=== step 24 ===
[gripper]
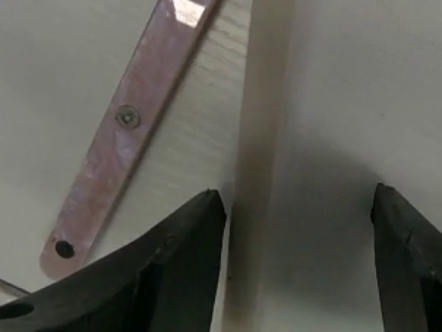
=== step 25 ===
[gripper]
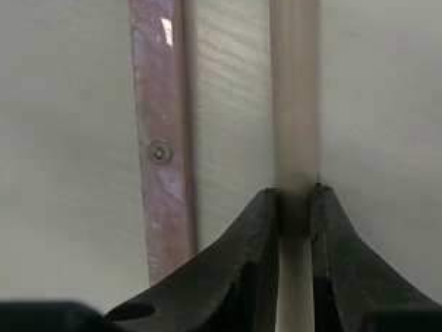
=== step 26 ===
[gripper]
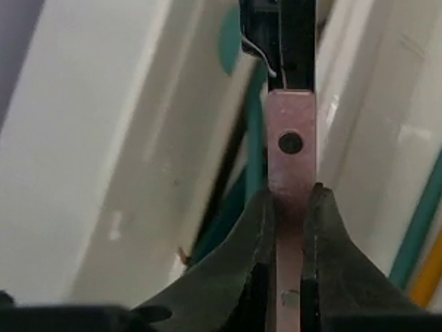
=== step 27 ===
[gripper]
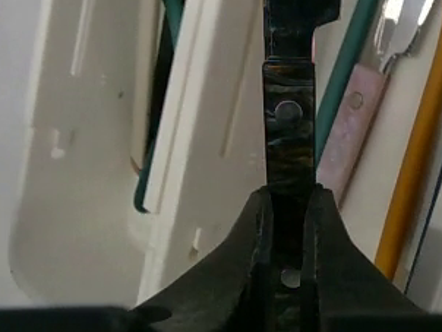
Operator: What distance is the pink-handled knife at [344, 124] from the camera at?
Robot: approx. 20.0 cm
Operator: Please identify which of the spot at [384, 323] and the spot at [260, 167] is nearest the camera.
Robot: the spot at [384, 323]
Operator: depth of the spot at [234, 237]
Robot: approx. 11.0 cm
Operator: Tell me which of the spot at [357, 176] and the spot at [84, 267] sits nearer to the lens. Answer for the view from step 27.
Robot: the spot at [357, 176]
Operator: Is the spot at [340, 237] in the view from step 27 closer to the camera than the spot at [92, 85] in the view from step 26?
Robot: yes
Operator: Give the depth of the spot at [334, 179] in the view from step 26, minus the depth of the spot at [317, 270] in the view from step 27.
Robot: 12.3 cm
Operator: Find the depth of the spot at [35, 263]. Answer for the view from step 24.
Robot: approx. 18.9 cm
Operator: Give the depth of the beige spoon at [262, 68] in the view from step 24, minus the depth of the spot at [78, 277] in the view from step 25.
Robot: -3.9 cm
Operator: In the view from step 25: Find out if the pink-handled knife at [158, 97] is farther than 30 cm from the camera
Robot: no
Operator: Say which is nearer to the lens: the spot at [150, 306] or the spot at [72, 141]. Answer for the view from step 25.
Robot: the spot at [150, 306]
